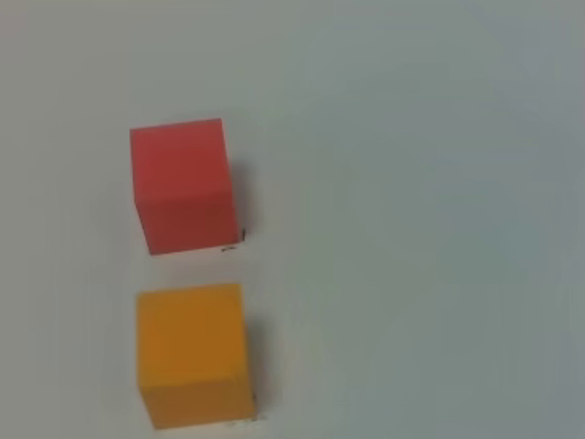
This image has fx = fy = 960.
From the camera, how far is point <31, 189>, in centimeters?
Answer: 45.6 centimeters
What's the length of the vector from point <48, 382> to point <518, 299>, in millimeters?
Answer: 198 millimeters
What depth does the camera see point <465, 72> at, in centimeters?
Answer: 48.7 centimeters
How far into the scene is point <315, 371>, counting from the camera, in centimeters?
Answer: 39.0 centimeters
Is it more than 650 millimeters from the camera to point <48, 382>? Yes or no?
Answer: no
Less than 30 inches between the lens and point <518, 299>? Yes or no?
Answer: yes
